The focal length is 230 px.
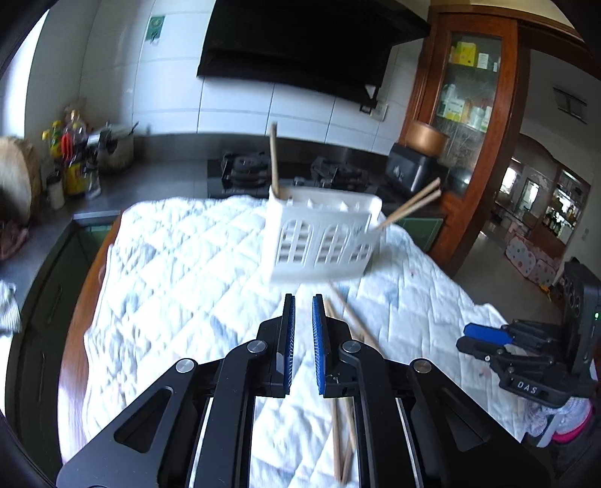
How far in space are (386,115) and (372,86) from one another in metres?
0.241

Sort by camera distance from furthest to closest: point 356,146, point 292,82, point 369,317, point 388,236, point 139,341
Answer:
point 356,146 → point 292,82 → point 388,236 → point 369,317 → point 139,341

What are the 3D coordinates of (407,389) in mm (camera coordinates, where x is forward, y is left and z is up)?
(63, -36, -51)

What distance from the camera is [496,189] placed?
89.9cm

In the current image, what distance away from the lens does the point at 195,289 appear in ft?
1.067

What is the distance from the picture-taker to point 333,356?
7.8 centimetres

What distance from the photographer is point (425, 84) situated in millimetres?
1029

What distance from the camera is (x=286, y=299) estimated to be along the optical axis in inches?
4.59

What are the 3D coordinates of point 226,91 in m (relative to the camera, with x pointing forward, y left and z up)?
(0.832, 0.343, 0.677)

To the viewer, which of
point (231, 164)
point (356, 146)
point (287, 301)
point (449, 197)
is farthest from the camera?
point (356, 146)

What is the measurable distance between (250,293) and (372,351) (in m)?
0.291

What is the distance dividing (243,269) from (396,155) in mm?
997

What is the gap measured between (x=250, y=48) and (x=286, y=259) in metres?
0.902

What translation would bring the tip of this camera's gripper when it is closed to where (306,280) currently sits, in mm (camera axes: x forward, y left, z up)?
(254, -6, -28)

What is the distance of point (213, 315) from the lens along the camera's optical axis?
29.5 centimetres

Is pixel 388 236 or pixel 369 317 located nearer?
pixel 369 317

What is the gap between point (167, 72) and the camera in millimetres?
666

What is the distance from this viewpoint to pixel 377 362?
0.230 ft

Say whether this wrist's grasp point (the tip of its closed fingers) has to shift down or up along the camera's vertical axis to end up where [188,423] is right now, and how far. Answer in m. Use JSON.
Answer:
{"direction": "down", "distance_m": 0.019}

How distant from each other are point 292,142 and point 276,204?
0.899 m

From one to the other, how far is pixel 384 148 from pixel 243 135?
87.2 centimetres

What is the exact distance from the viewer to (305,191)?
0.359 metres

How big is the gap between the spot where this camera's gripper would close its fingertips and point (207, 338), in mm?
202

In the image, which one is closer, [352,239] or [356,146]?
[352,239]

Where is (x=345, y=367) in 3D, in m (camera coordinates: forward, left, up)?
(0.073, -0.015, -0.044)

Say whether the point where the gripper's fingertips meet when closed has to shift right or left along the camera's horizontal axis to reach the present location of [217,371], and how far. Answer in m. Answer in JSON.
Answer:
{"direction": "left", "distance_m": 0.031}

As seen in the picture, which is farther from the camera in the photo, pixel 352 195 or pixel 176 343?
pixel 352 195
